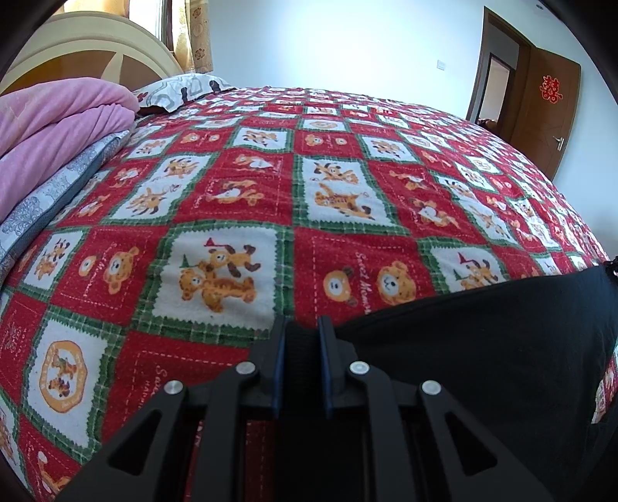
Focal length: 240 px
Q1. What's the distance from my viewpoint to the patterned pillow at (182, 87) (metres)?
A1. Somewhere near 0.527 metres.

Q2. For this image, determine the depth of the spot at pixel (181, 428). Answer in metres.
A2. Looks like 0.049 metres.

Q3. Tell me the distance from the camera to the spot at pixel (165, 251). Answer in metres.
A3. 0.142 metres.

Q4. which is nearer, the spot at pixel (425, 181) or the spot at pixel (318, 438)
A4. The spot at pixel (318, 438), I think.

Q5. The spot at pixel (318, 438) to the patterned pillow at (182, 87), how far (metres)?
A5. Looks like 0.871 metres.

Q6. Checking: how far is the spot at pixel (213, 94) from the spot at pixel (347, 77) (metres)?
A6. Looks like 1.404 metres.

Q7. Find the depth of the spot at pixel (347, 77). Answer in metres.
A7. Close to 1.502 metres.

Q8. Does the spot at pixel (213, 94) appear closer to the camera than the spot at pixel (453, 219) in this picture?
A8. No.

